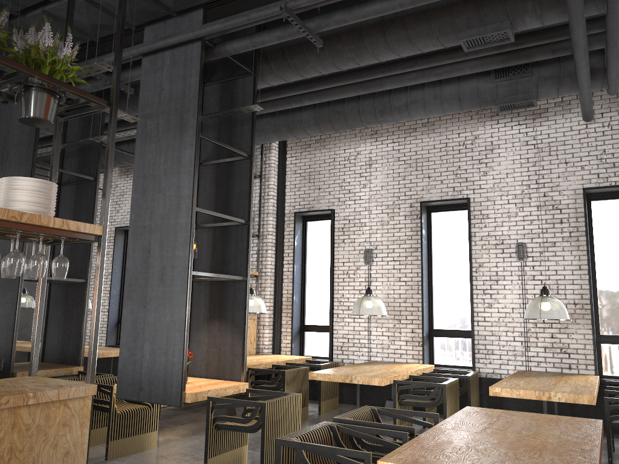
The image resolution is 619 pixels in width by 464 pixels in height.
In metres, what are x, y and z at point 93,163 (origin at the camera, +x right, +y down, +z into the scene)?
(-3.03, -0.81, 7.51)

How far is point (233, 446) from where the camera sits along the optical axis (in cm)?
517

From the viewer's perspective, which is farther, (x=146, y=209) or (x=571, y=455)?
(x=146, y=209)

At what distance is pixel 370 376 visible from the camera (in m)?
6.44

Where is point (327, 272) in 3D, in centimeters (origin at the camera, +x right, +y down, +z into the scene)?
(33, 96, 990)

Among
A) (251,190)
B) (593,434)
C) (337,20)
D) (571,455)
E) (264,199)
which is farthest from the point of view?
(264,199)

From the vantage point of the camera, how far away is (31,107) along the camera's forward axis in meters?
3.37

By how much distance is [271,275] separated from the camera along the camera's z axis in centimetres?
989

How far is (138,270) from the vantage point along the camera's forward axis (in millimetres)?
5378

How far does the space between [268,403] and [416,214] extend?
5055mm

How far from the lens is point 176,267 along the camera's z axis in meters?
5.13

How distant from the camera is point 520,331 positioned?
7.87 m

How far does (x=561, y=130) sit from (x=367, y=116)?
294cm

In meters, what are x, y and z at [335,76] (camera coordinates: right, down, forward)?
(0.35, -1.93, 7.15)

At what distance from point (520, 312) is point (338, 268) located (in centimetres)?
306

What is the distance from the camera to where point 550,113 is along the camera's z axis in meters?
8.14

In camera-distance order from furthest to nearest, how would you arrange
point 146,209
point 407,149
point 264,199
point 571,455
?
point 264,199, point 407,149, point 146,209, point 571,455

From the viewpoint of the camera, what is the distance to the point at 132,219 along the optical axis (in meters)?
5.54

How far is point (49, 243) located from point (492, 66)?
17.4ft

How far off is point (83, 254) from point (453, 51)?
5488mm

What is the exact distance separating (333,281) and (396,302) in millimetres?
1216

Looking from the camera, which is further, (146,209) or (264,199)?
(264,199)

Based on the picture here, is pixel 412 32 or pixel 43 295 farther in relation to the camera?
pixel 412 32
